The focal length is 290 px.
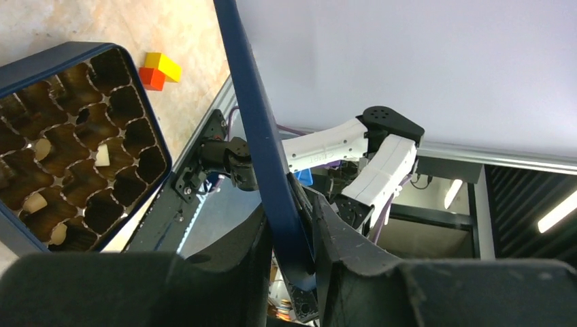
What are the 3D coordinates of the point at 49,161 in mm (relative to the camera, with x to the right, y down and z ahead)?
(-238, -3, 283)

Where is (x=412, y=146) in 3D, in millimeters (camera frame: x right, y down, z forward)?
(207, -31, 510)

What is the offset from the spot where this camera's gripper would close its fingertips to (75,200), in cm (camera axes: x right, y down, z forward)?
(-23.3, 2.0, 16.2)

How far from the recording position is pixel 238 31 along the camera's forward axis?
13.6cm

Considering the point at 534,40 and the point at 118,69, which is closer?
the point at 118,69

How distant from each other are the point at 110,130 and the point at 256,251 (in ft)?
1.076

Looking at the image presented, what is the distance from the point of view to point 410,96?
2.401 feet

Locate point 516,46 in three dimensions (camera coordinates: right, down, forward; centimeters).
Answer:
(44.2, -23.1, 57.4)

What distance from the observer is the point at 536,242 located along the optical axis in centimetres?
314.8

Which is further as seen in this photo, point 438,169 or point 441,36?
point 438,169

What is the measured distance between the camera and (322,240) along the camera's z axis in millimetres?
93

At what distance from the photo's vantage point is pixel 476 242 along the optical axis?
3.757 m

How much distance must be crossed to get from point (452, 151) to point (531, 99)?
8.68 inches

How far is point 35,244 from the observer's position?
0.262 meters

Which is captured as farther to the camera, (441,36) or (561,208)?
(561,208)

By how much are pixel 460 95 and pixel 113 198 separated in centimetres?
73.2

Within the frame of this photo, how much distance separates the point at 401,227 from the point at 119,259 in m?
4.546

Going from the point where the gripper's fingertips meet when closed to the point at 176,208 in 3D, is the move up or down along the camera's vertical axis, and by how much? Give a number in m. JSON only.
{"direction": "down", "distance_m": 0.062}

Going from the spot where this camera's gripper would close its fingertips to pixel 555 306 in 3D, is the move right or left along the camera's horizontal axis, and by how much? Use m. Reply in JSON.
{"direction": "right", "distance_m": 0.027}

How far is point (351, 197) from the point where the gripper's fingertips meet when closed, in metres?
0.292

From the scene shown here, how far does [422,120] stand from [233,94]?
0.497m

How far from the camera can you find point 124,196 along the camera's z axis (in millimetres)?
371

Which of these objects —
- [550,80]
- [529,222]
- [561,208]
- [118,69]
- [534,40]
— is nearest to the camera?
[118,69]

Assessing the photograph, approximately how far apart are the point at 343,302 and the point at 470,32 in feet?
2.224

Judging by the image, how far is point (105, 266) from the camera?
32 millimetres

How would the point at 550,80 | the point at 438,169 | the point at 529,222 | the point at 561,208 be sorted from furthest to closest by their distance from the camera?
the point at 529,222, the point at 561,208, the point at 438,169, the point at 550,80

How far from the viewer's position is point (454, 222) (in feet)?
12.798
